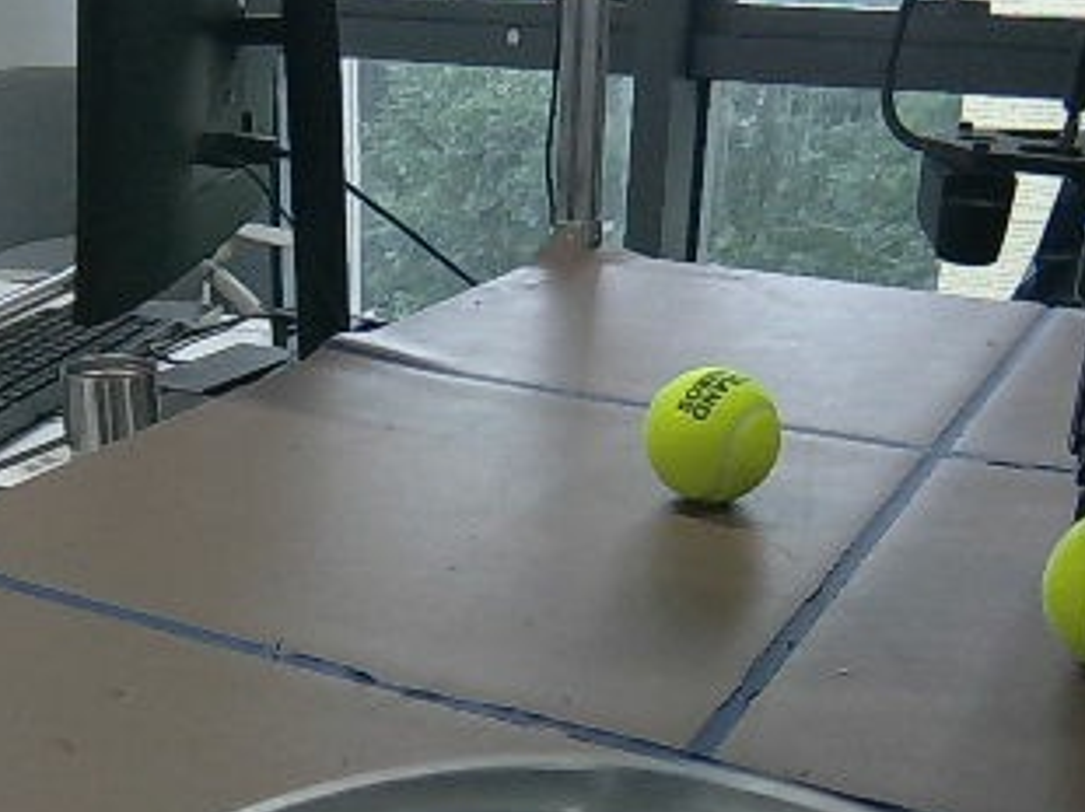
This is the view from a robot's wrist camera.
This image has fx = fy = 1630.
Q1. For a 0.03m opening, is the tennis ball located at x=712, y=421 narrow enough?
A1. No.

